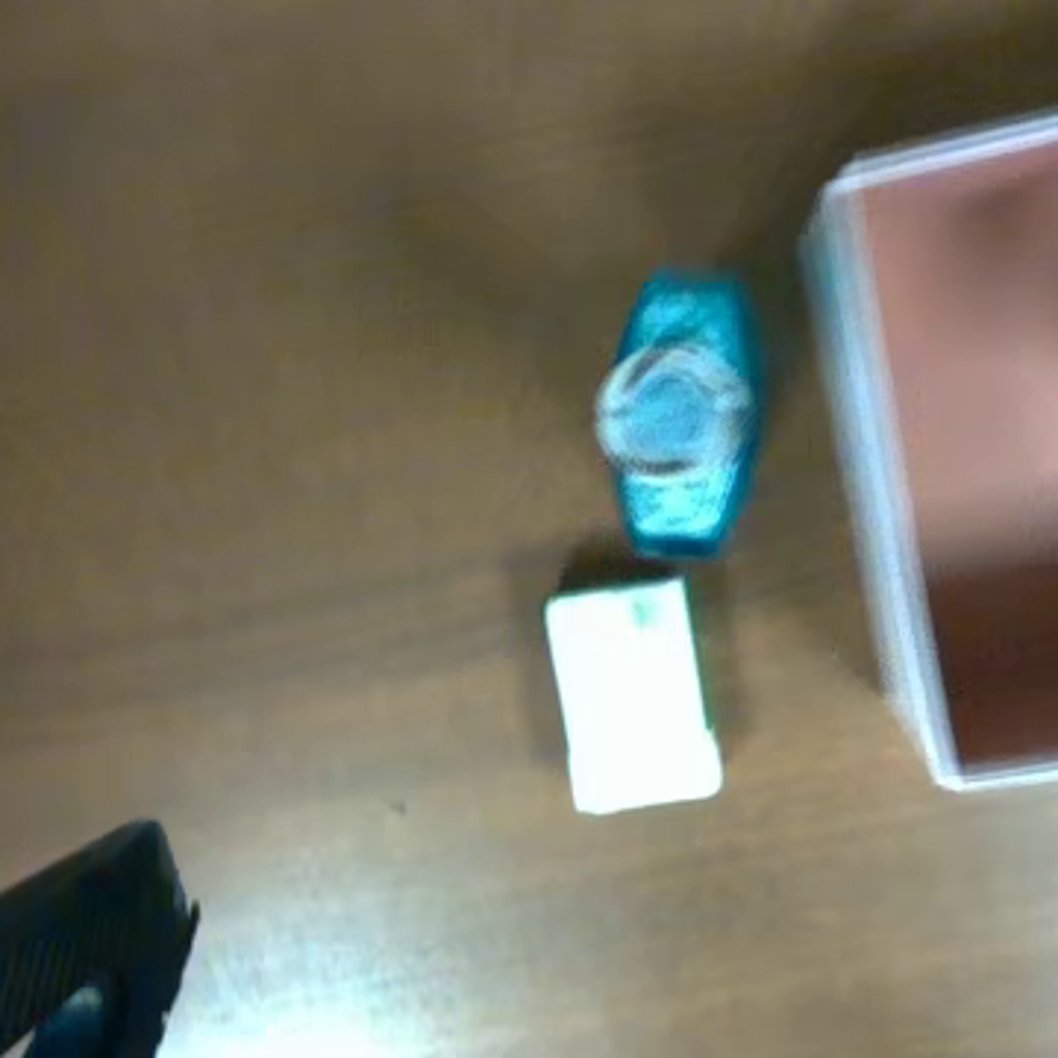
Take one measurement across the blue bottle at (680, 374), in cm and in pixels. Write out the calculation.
Real size ≈ 7.7 cm
Opposite edges: (680, 274), (680, 556)
Size in pixels = 556 - 274 = 282 px
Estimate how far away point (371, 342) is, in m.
0.393
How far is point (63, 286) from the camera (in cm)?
40.2
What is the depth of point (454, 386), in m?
0.392
